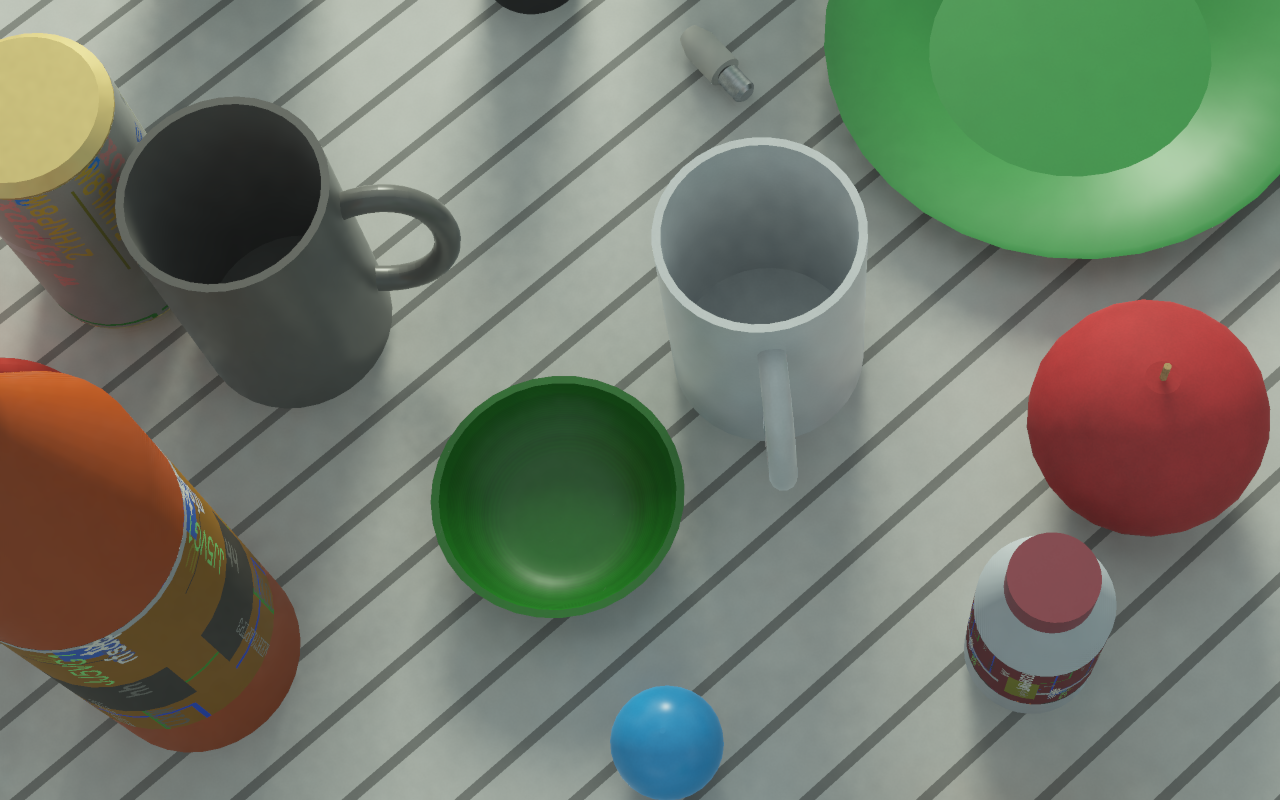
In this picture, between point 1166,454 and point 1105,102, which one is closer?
point 1166,454

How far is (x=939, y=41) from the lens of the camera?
0.839 m

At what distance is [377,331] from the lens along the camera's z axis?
2.631ft

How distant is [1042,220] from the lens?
79.6 centimetres

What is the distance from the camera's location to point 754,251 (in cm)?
79.5

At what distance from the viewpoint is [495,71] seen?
2.810 feet

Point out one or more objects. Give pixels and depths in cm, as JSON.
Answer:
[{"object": "mug", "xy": [245, 217], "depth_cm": 80.9}]

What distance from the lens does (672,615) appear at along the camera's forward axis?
766mm

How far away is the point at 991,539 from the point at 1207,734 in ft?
0.336

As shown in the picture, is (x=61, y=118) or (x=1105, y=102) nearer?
(x=61, y=118)

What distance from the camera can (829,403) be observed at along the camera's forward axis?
77.3 cm

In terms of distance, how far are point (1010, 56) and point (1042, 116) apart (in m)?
0.030

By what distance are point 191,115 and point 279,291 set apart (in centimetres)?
7.3

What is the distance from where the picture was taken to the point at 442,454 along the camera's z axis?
769 millimetres

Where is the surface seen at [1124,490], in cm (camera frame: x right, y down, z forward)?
(16.5, 3.1, 70.8)

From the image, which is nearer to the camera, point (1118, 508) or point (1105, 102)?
point (1118, 508)

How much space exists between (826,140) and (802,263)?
0.206 ft

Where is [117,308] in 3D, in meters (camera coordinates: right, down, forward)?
(-0.203, -0.036, 0.807)
